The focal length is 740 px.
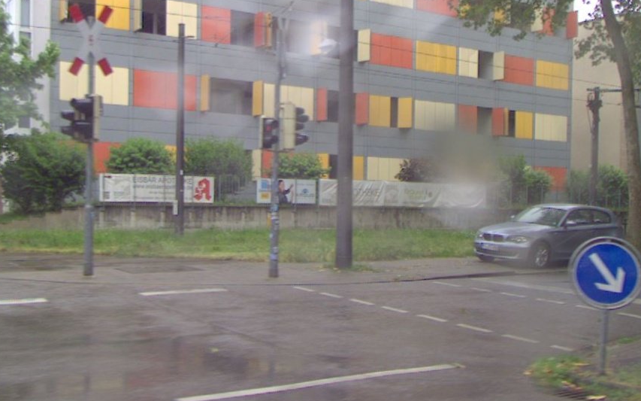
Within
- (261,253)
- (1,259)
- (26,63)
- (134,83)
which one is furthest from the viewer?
(134,83)

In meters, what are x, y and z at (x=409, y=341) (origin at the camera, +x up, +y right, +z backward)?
(-1.44, 0.92, -7.97)

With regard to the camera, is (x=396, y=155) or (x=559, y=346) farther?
(x=396, y=155)

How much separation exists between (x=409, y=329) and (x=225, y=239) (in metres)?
12.9

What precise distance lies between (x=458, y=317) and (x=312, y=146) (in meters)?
25.5

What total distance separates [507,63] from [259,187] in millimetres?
19826

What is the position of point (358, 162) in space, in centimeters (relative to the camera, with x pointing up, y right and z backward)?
(171, 171, -3455)

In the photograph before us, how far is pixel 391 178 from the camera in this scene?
29.3m

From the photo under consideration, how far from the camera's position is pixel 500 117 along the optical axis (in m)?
39.4

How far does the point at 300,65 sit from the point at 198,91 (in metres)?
5.25

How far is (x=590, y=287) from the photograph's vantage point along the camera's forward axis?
7611mm

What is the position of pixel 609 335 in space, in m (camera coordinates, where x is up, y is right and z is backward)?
(-1.62, 3.59, -9.63)

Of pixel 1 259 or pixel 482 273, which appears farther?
pixel 1 259

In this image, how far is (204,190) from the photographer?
24.6 metres

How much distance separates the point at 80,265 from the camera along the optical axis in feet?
43.3

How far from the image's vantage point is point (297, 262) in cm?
1540

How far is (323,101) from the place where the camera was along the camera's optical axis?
32.7 m

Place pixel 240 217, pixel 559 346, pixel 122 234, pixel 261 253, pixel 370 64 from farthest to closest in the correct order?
pixel 370 64
pixel 240 217
pixel 122 234
pixel 261 253
pixel 559 346

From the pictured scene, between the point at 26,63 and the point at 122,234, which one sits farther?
the point at 26,63

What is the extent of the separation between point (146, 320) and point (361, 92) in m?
26.2

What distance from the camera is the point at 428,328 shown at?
25.9 ft

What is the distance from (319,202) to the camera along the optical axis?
2749 centimetres

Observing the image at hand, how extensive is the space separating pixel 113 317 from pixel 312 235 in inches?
505
